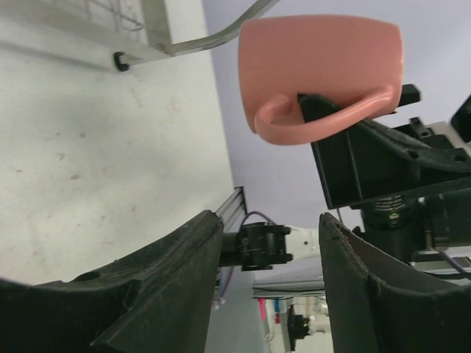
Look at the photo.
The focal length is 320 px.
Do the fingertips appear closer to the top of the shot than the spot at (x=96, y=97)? no
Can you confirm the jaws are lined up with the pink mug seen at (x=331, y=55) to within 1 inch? no
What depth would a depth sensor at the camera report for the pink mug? 7.4 inches
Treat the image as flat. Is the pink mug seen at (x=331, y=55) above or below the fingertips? above
